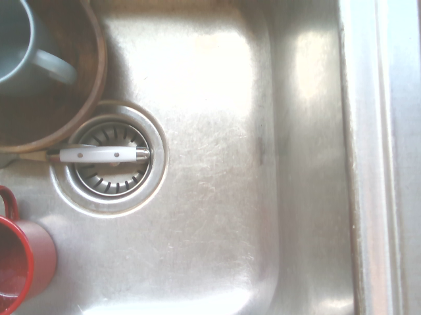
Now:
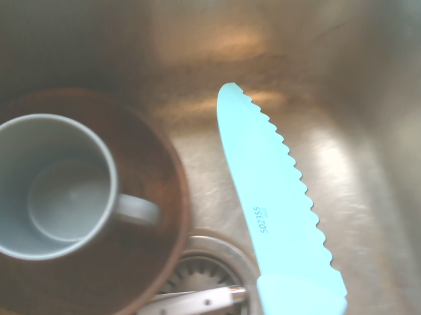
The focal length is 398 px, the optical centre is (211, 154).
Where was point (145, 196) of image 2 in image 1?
[78, 64]
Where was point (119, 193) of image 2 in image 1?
[37, 48]
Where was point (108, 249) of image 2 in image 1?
[44, 101]
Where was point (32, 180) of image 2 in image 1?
out of view
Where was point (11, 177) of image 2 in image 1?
out of view
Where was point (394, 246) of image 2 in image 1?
[274, 134]
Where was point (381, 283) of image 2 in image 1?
[258, 161]
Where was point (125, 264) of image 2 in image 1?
[56, 114]
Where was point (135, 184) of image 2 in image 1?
[71, 52]
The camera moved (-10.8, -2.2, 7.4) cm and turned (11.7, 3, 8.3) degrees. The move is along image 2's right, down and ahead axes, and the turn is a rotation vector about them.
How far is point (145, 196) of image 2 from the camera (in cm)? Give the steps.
Same point in image 1: (78, 64)
Lens distortion: small
Corrected for the turn = (78, 64) rotated by (-11.7, -3, -8.3) degrees = (52, 167)
Parallax in x = 52 - 145 = -93 px
Pixels from centre = 52 - 211 = -159 px
Depth = (focal length * move right - pixels from centre * move ahead) / parallax = (398 * (-10.8) - (-159) * 7.4) / (-93) = (-4298.4 - (-1176.6)) / (-93) = -3121.8 / (-93) = 33.6 cm
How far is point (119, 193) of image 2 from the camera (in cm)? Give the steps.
Same point in image 1: (37, 48)
Lens distortion: small
Corrected for the turn = (37, 48) rotated by (-11.7, -3, -8.3) degrees = (9, 157)
Parallax in x = 9 - 119 = -110 px
Pixels from centre = 9 - 211 = -202 px
Depth = (focal length * move right - pixels from centre * move ahead) / parallax = (398 * (-10.8) - (-202) * 7.4) / (-110) = (-4298.4 - (-1494.8)) / (-110) = -2803.6 / (-110) = 25.5 cm
